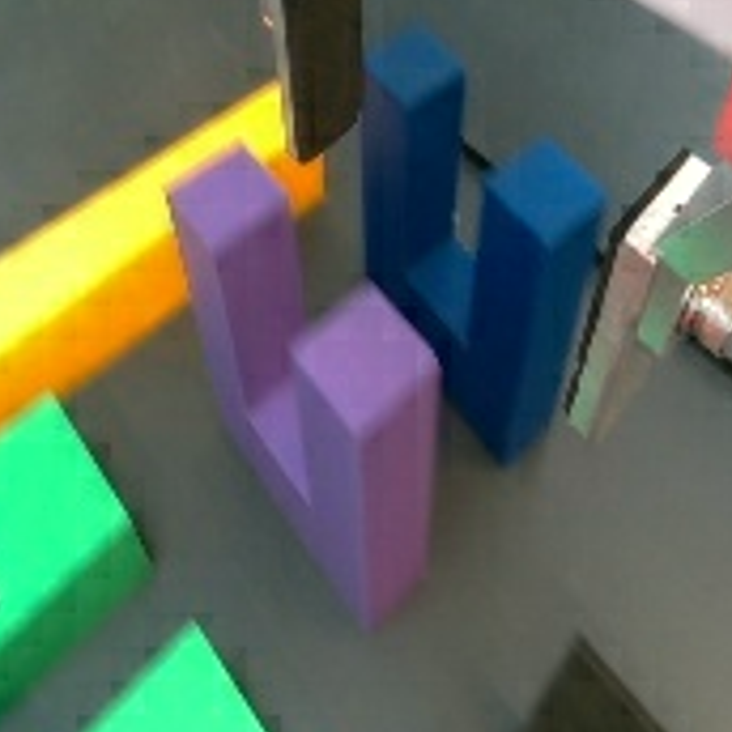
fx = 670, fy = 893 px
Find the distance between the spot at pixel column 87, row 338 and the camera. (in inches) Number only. 12.0
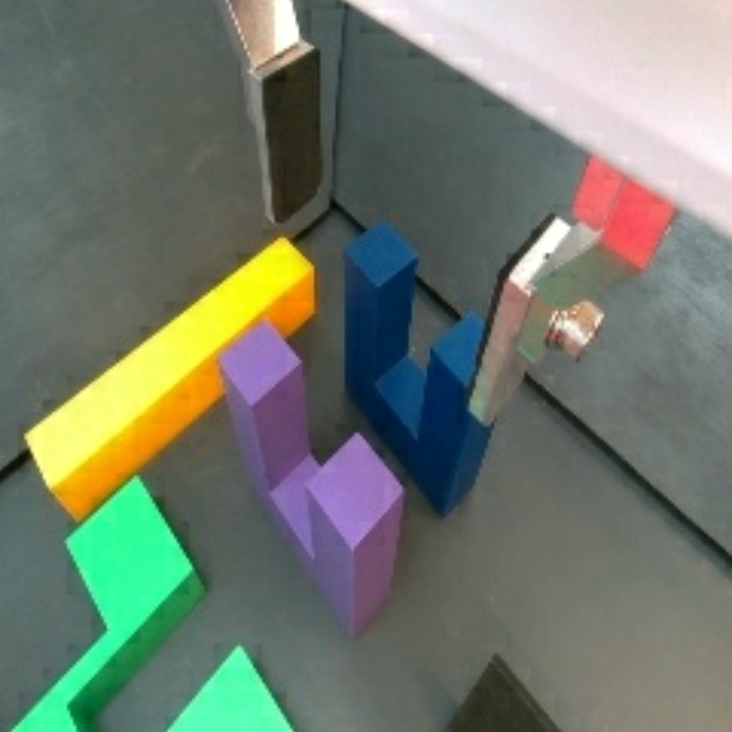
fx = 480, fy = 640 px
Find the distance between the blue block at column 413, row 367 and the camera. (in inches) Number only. 12.4
